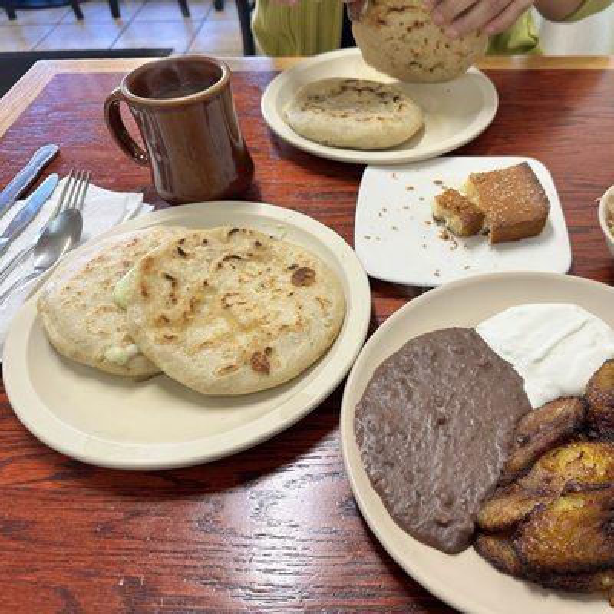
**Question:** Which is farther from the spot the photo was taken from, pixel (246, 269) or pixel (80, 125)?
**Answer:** pixel (80, 125)

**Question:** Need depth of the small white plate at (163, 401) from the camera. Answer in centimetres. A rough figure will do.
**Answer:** 46

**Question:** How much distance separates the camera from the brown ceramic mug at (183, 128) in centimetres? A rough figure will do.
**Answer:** 53

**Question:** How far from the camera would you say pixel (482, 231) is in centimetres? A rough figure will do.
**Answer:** 58

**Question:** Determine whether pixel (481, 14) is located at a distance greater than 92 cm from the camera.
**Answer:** no

